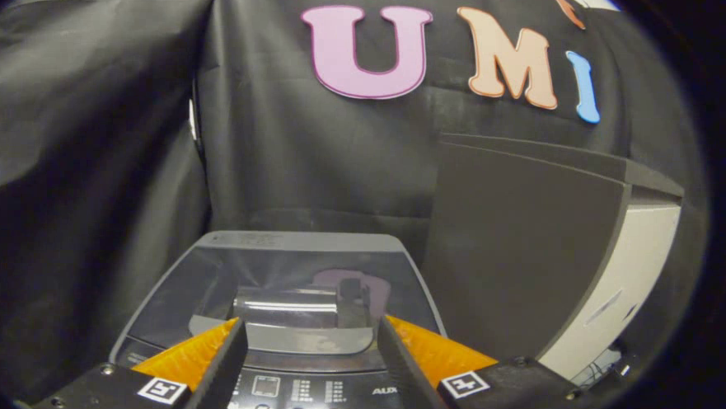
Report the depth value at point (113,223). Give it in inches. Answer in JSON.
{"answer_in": 11.9}
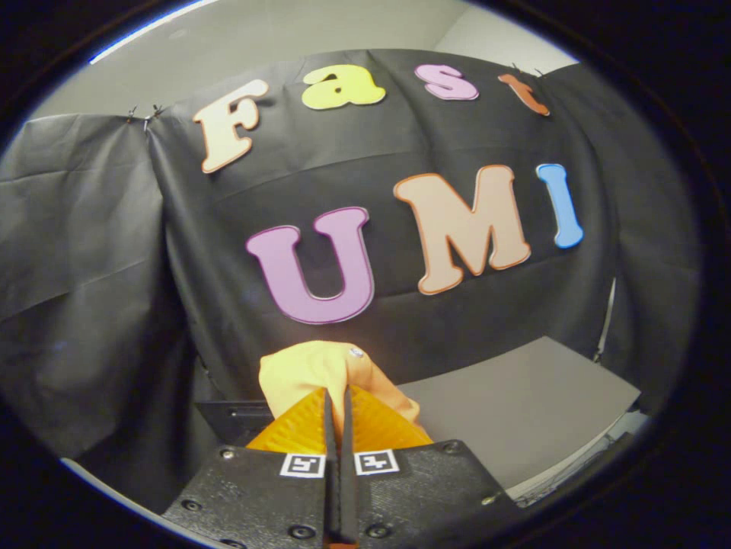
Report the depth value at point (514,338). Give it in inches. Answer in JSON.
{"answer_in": 24.0}
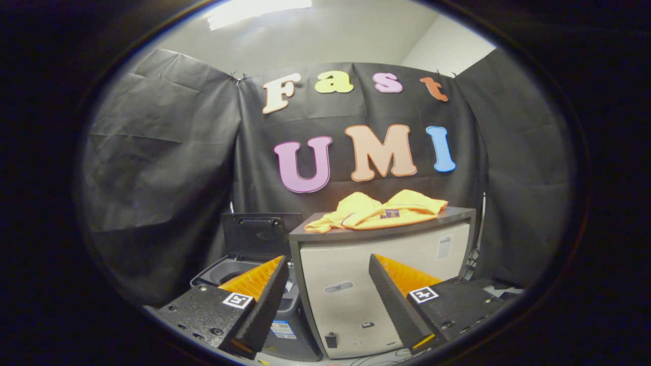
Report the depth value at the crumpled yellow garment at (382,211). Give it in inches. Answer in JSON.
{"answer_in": 11.7}
